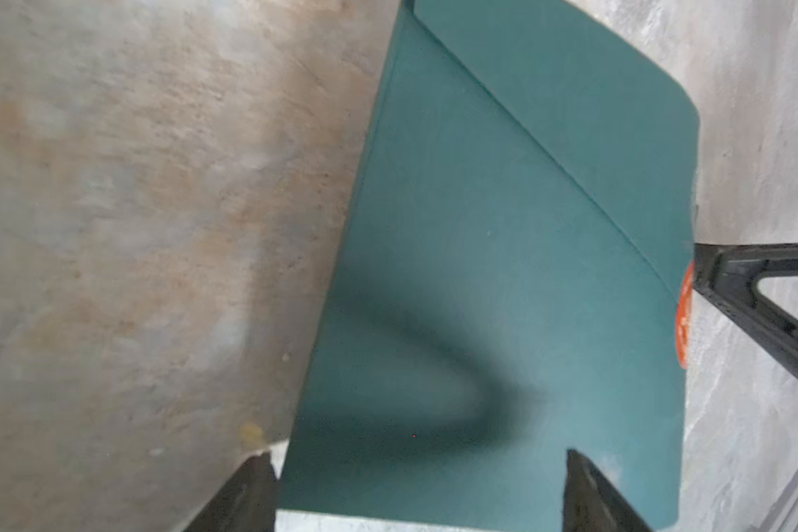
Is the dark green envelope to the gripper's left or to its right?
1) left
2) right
2)
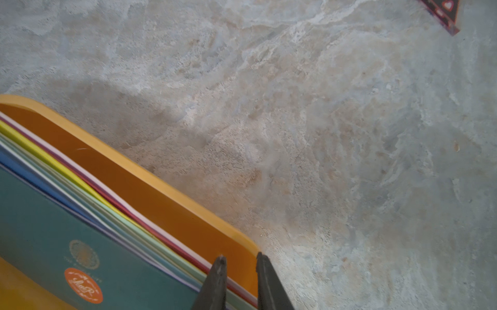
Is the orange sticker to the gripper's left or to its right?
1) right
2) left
2)
